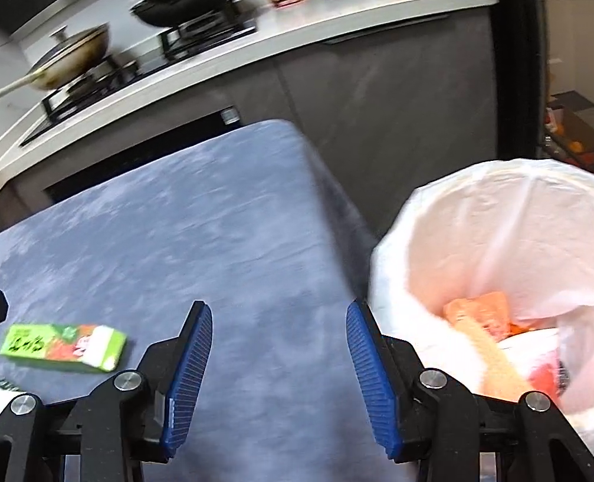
**Now find how far the spot at <408, 237> is from the spot at <106, 0>. In m, please. Number only.**
1.311

**How far is the spot at <436, 30> from where the picture was taken in m? Number only.**
0.656

**how far apart the spot at <66, 416> and the spot at <498, 2>
In m, please. Number only.**
0.930

